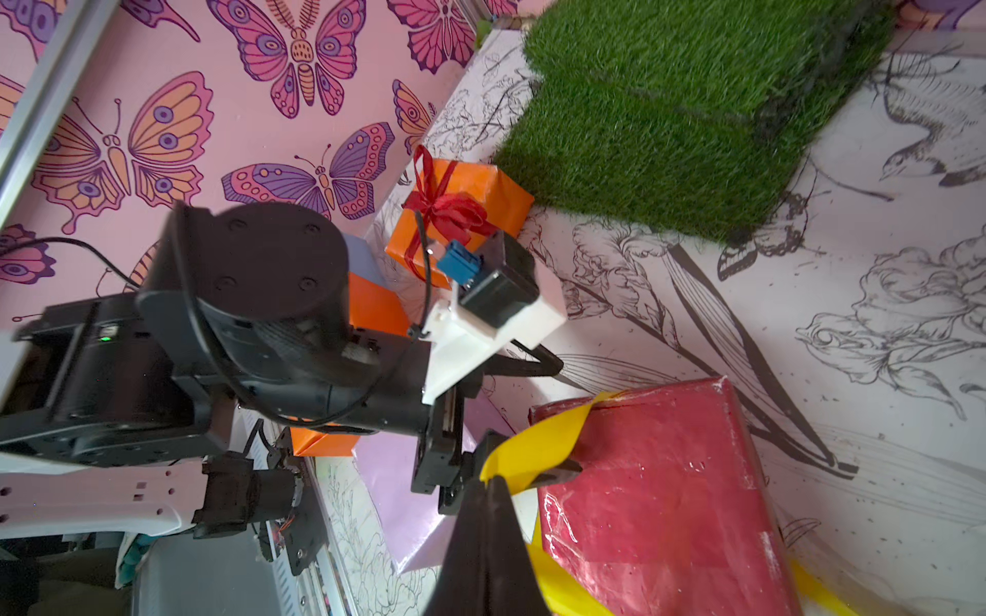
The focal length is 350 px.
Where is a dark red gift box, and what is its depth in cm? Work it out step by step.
Pixel: (659, 529)
Opposite edges: (542, 528), (765, 495)
Size in pixels = √((765 - 542)² + (528 - 495)²) = 225 px
True size ≈ 13.2 cm
Depth = focal length · true size / size in pixels = 350 · 13.2 / 225 = 20.5 cm
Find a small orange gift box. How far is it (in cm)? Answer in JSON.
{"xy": [467, 199], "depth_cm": 37.9}
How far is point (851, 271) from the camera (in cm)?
24.7
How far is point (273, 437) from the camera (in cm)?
59.7
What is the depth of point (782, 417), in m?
0.24
